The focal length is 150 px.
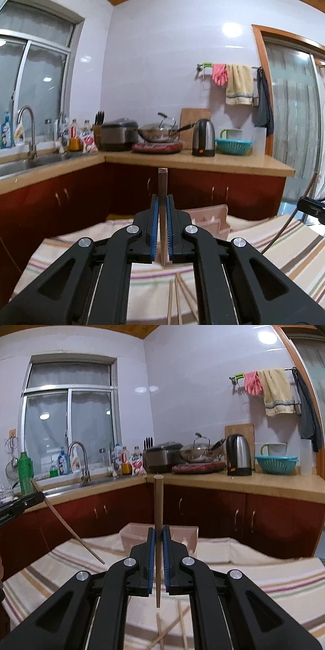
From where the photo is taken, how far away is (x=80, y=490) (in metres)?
0.797

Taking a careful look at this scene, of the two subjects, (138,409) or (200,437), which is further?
(138,409)

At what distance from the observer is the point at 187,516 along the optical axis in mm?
864

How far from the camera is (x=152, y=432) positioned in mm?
1806

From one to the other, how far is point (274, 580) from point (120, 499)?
3.044 feet

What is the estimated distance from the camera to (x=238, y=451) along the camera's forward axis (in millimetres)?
712

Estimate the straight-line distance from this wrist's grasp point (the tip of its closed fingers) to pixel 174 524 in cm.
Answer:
87.4

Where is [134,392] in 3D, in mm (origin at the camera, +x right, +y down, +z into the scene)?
(-327, -1166, 1592)

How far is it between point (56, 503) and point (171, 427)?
4.392 ft

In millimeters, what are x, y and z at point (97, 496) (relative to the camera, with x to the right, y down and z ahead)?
(-391, 56, 871)

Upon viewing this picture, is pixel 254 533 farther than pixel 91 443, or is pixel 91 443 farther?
pixel 91 443

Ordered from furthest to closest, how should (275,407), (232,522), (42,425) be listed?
(42,425)
(275,407)
(232,522)

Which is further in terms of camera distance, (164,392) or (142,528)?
(164,392)

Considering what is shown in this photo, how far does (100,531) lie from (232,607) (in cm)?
96.7

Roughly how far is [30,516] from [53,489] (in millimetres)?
436

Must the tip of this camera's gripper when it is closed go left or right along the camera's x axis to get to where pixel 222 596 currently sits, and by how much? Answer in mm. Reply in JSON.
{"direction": "right", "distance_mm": 32}

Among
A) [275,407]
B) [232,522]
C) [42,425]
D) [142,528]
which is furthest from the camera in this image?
[42,425]

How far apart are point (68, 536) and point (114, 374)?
1831 millimetres

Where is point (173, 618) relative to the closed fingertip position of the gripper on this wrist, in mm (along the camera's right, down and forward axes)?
(28, 227, 104)

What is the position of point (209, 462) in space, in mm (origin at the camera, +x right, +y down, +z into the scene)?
(311, -163, 967)

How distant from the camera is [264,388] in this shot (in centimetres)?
69.7

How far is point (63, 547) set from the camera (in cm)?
52.8

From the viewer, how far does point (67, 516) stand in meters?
0.748

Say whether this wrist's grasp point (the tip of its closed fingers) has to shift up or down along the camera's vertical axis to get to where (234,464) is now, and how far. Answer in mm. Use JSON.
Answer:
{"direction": "up", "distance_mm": 164}

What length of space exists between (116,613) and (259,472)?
1015 mm

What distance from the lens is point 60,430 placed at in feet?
4.104

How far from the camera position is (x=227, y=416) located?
108.2 cm
